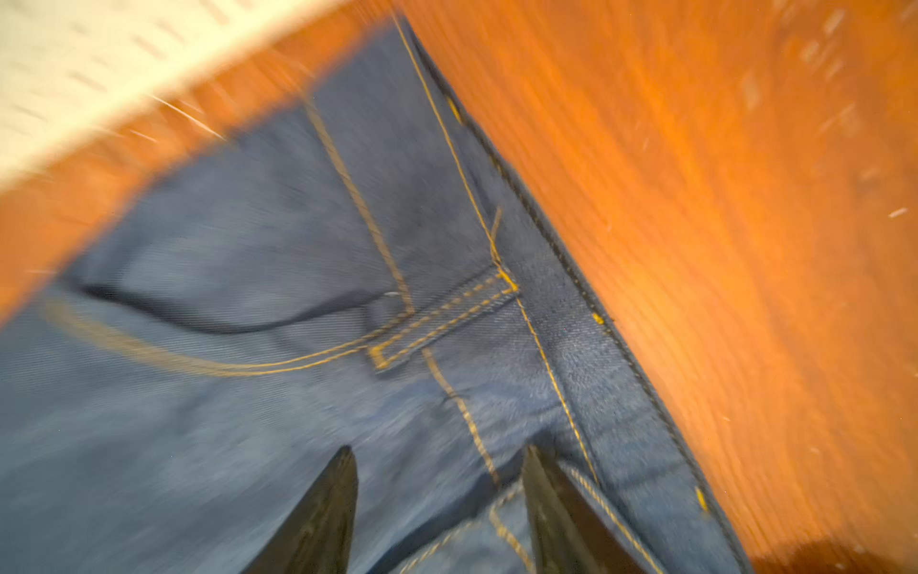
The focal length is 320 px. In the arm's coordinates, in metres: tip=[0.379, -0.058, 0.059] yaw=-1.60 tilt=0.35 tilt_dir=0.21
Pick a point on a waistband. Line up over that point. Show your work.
Waistband: pixel (586, 348)
Going straight down, the gripper lands at: (449, 393)
Gap right in the picture: about 0.055 m
Gap up in the picture: about 0.020 m
Picture right, in the arm's axes = (cos(yaw), sin(yaw)) = (cos(-1.60), sin(-1.60)) = (-0.029, -1.000)
Picture up, in the arm's axes = (-sin(yaw), cos(yaw)) = (1.000, -0.029)
Move = gap right * picture right + gap up * picture up = 0.055 * (-0.029, -1.000) + 0.020 * (1.000, -0.029) = (0.018, -0.056) m
Target = tip + move = (0.379, -0.058) + (0.018, -0.056) = (0.397, -0.114) m
Distance to move = sqrt(0.018^2 + (-0.056)^2) = 0.059 m
Already lined up (within 0.02 m)? 0.059 >= 0.02, so no
